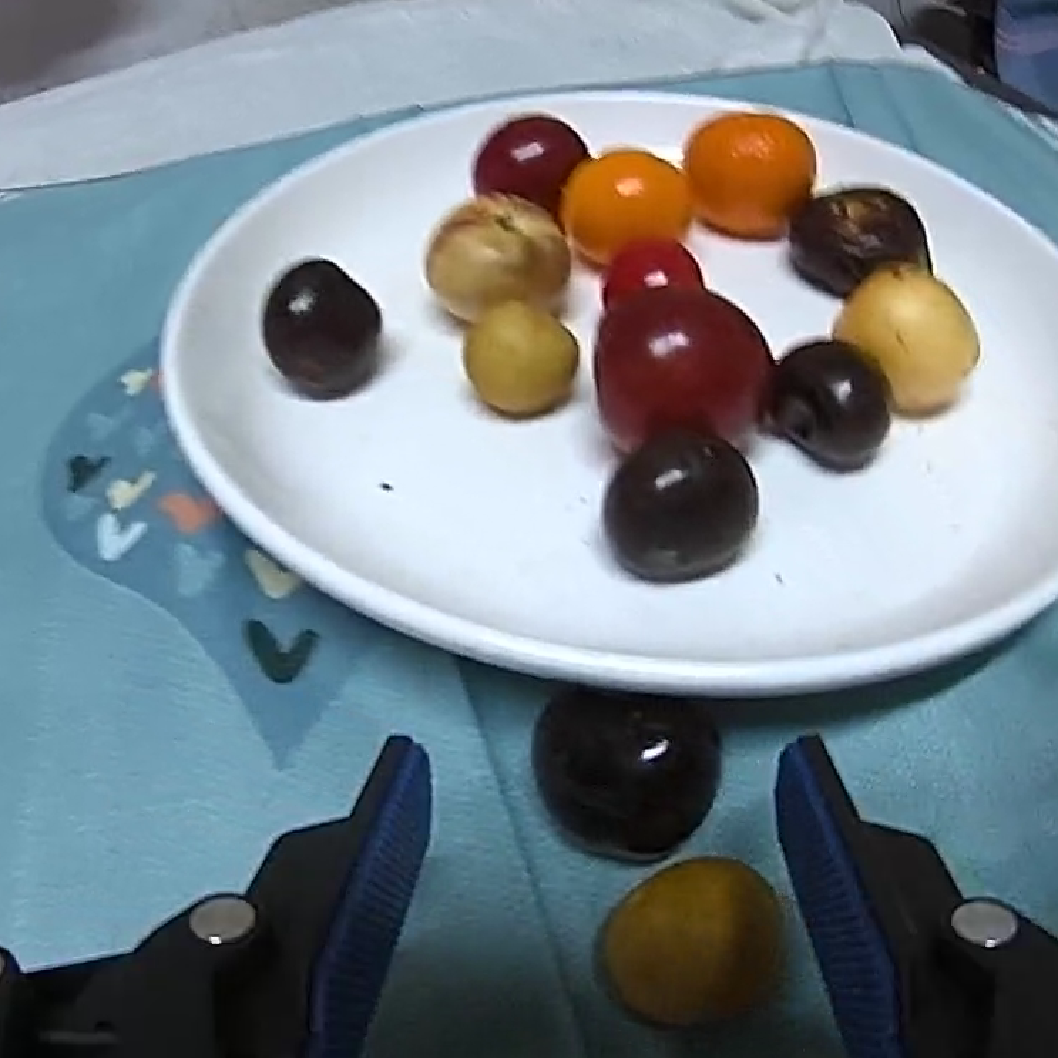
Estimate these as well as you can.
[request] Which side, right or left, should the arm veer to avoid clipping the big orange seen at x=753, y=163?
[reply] left
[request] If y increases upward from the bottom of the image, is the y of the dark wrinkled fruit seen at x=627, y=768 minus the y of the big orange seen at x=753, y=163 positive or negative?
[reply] negative
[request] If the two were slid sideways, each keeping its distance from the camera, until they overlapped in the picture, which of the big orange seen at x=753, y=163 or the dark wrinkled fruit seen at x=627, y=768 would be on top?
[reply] the dark wrinkled fruit
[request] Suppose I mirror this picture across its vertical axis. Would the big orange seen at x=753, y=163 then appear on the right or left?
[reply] left
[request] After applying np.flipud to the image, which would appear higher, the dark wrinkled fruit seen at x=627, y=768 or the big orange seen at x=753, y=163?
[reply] the dark wrinkled fruit
